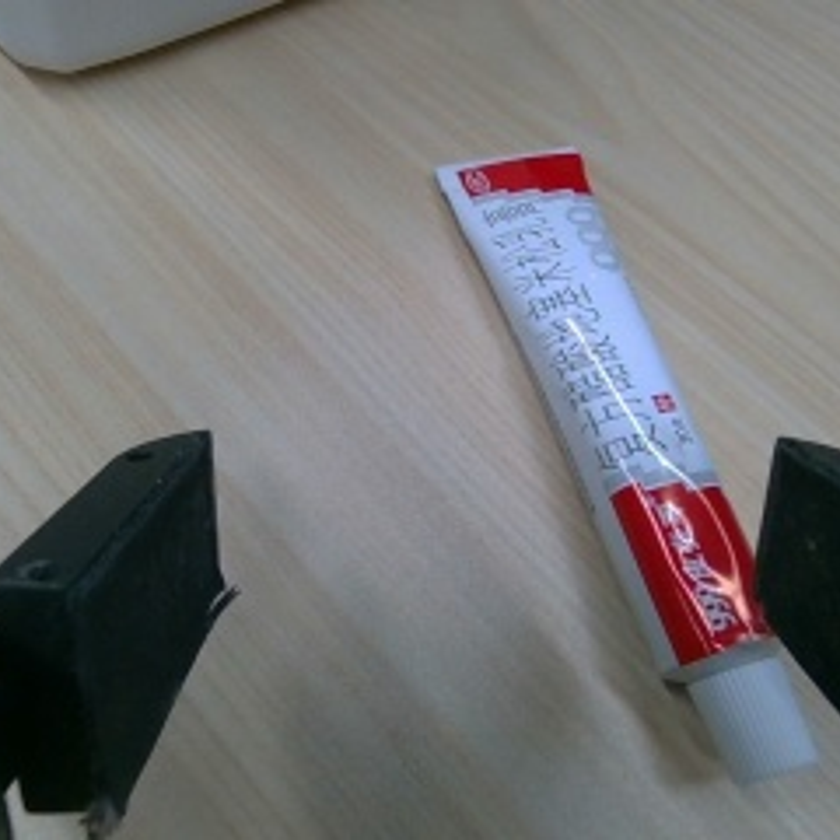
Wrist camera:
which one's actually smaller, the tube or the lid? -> The lid
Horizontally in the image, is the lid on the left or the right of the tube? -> Right
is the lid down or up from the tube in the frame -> Down
